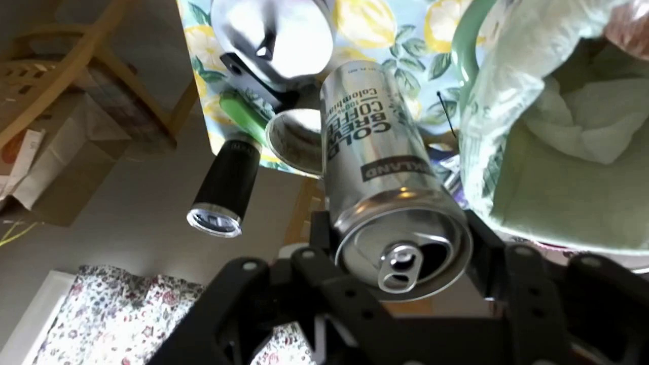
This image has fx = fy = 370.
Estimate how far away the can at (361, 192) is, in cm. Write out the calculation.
Real span ~ 4.7 cm
Edge pixels: (326, 211), (428, 158)
Span in pixels = sqrt((428 - 326)**2 + (211 - 158)**2) = 115 px
Depth = focal length * real span / span in pixels = 370 * 4.7 / 115 = 15.1 cm
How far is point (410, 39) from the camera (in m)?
0.453
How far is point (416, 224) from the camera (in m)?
0.135
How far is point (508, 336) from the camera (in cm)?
8.6
